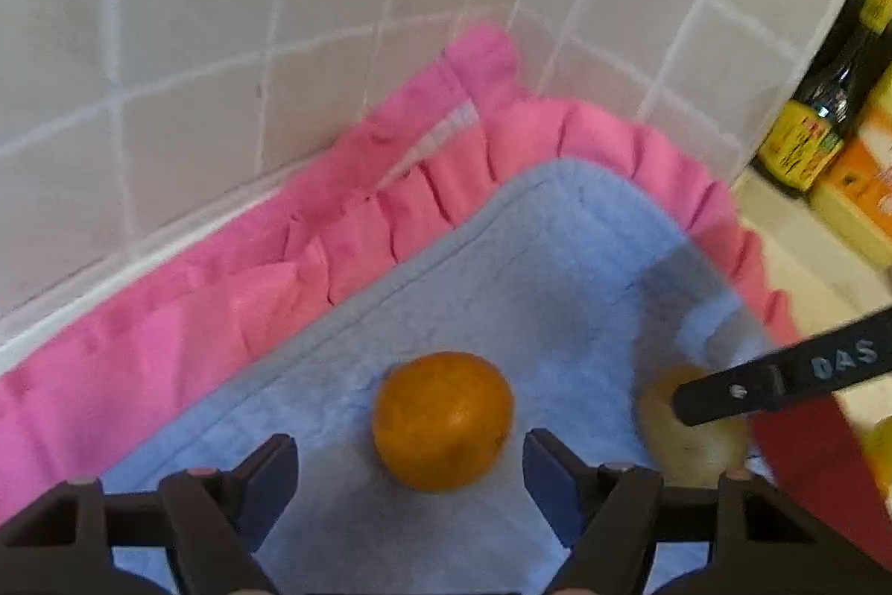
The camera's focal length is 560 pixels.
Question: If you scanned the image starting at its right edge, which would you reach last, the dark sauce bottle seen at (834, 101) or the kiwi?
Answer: the kiwi

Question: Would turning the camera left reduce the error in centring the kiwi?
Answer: no

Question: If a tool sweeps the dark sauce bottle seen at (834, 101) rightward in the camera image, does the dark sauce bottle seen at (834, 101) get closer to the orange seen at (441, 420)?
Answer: no

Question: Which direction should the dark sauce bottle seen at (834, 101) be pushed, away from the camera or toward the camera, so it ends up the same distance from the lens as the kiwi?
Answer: toward the camera

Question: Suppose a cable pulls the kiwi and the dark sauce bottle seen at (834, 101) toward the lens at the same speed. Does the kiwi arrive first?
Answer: yes

